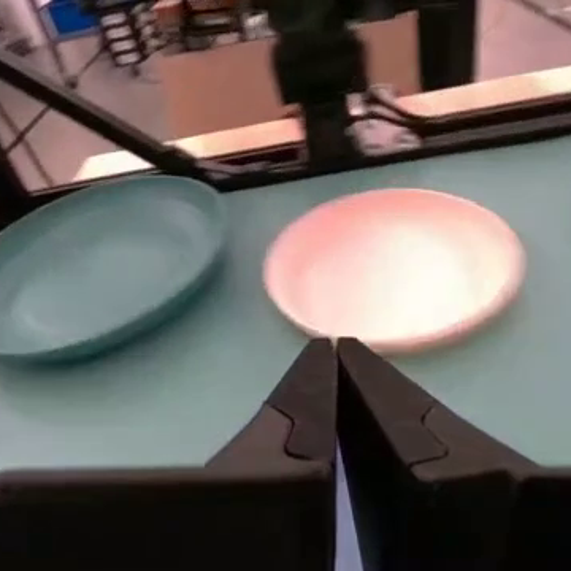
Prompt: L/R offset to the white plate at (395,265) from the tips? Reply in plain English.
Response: 8.1 cm to the right.

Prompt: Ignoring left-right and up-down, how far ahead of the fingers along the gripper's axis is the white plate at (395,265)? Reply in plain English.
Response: Around 29.3 cm forward.

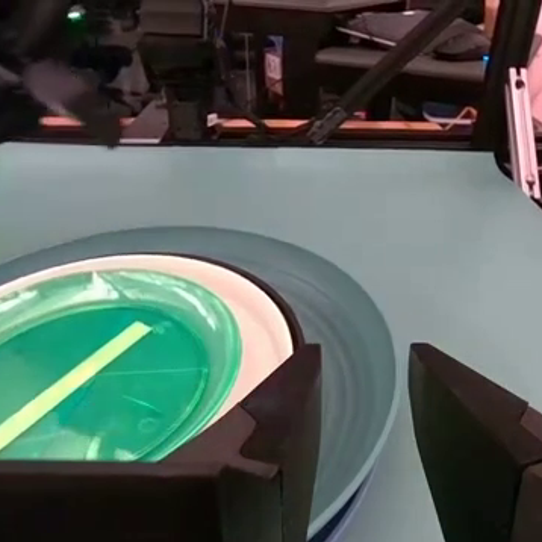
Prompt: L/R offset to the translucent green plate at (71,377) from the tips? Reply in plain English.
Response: 13.0 cm to the left.

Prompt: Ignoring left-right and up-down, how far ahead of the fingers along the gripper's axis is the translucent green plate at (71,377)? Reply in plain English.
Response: Around 10.9 cm forward.

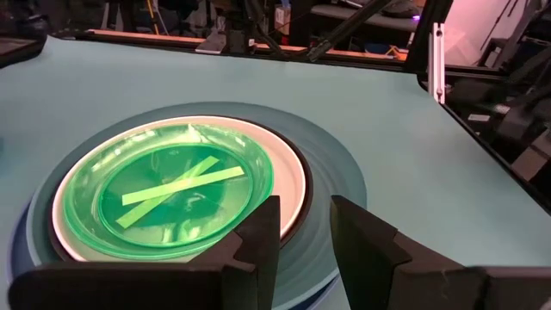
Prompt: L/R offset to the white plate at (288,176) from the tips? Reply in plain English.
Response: 0.1 cm to the left.

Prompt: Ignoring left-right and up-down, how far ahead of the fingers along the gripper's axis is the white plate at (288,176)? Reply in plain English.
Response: Around 12.6 cm forward.

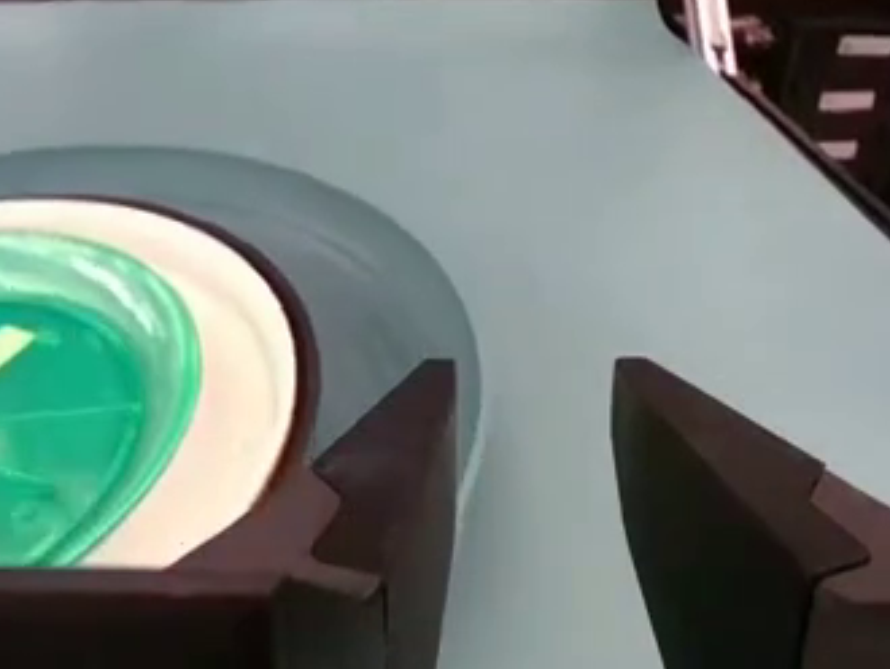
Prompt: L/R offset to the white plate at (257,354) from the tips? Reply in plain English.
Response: 6.4 cm to the left.

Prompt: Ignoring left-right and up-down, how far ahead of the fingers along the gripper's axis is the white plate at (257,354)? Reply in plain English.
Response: Around 12.2 cm forward.

